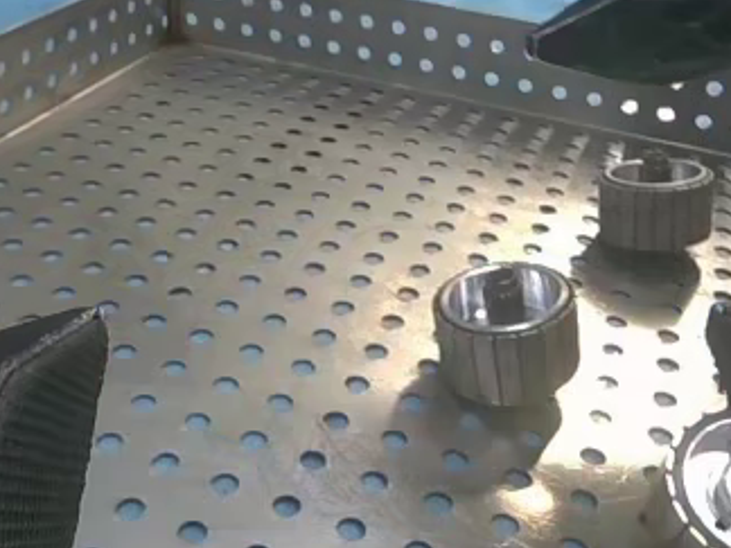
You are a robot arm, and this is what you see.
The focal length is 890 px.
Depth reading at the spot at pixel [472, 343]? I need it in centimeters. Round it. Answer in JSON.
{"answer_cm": 22}
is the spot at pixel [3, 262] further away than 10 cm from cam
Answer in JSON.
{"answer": true}
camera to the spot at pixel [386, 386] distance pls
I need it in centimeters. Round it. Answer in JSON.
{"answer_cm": 23}
